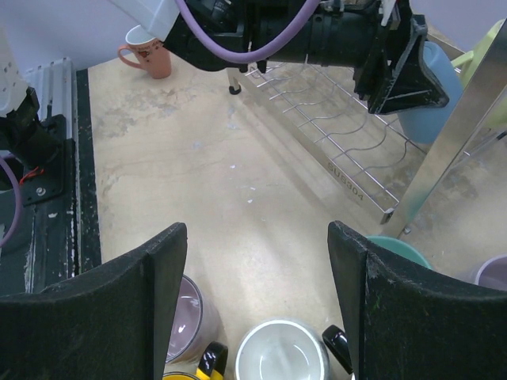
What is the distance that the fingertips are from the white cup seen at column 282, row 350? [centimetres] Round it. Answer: 25 cm
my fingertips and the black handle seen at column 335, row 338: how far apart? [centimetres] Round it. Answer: 17 cm
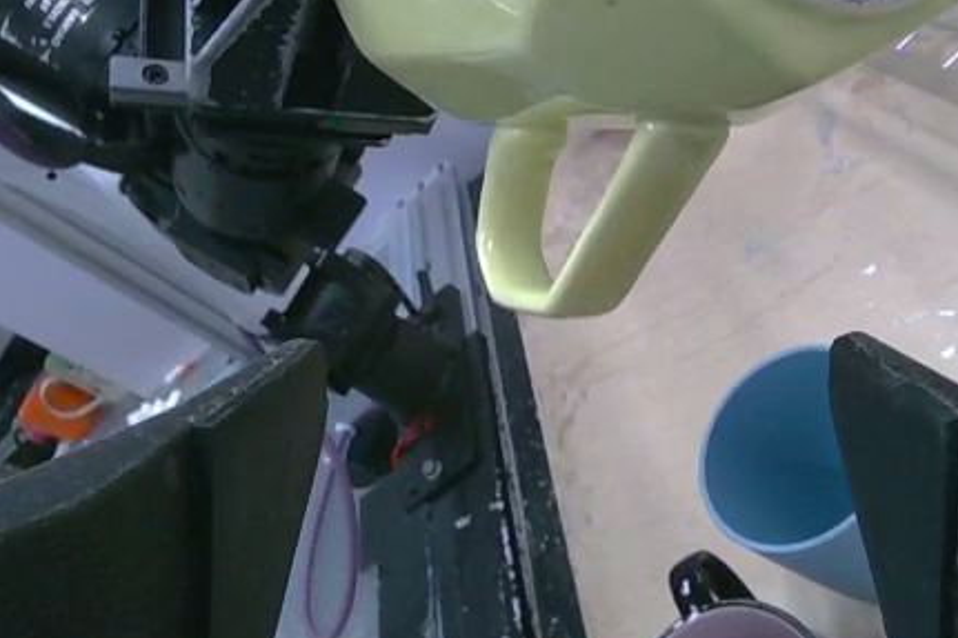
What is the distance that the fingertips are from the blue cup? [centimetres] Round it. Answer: 22 cm
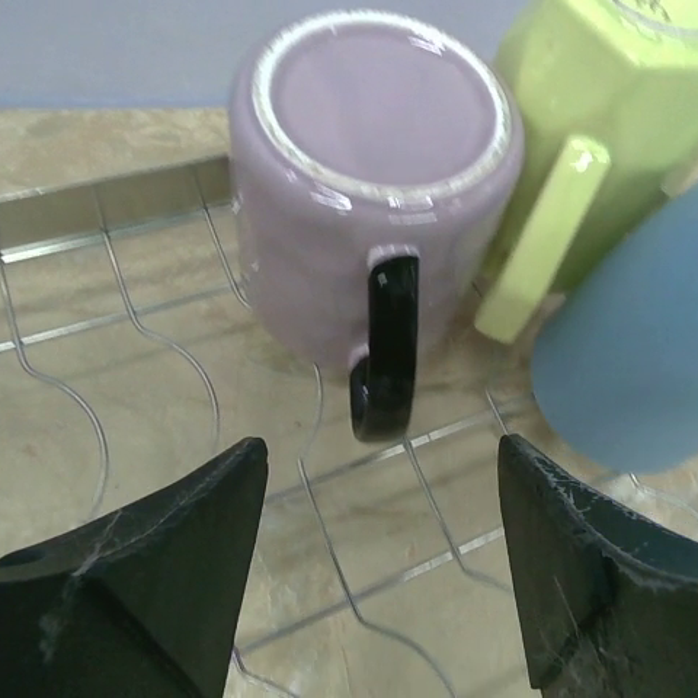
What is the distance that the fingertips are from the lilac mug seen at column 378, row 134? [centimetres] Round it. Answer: 8 cm
